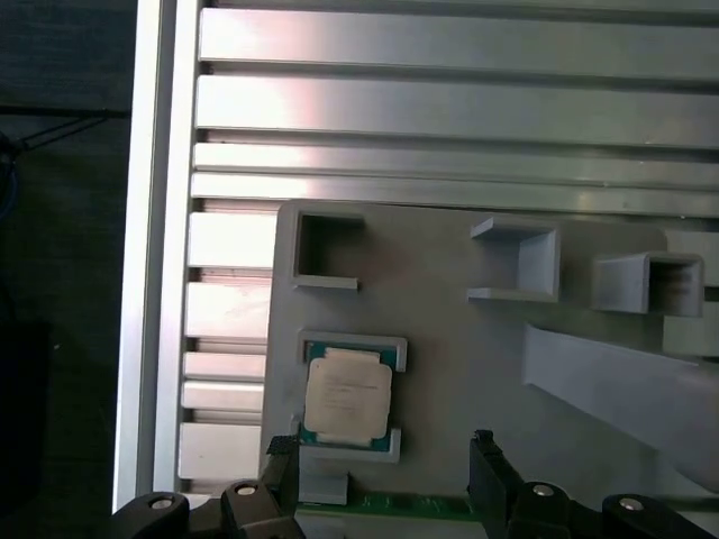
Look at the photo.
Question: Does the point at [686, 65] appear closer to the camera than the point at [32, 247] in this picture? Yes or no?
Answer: yes

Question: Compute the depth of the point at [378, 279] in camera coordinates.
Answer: about 246 mm

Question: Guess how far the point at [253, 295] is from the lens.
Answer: about 253 mm

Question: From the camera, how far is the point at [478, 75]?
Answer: about 258 mm

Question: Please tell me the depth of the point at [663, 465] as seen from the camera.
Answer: about 249 mm

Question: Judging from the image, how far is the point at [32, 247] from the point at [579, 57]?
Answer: about 1284 mm

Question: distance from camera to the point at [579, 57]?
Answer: about 256 mm

